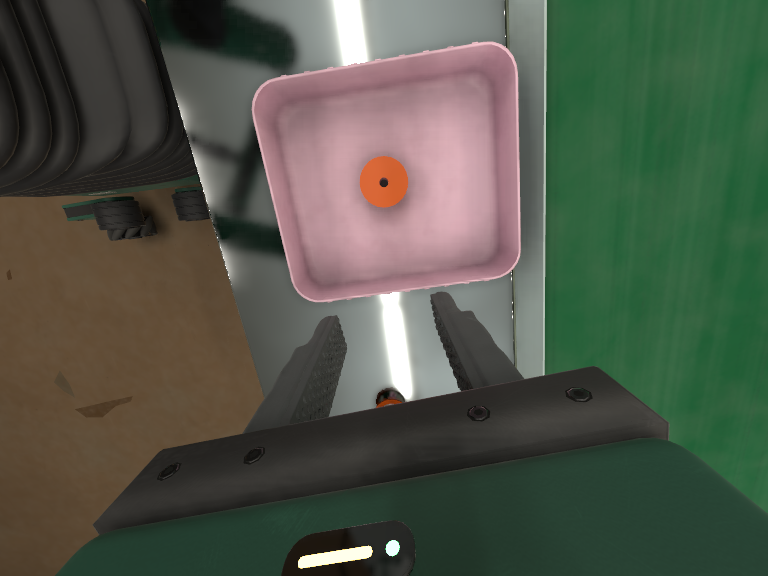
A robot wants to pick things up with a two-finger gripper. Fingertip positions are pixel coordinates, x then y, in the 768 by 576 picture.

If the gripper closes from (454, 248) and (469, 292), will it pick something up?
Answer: Yes

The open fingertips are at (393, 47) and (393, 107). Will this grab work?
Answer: Yes

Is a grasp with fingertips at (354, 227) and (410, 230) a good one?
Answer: No

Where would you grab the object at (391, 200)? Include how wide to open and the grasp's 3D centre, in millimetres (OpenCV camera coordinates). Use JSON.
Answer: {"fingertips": [[350, 193], [419, 173]], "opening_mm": 57, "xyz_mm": [0, -83, 240]}

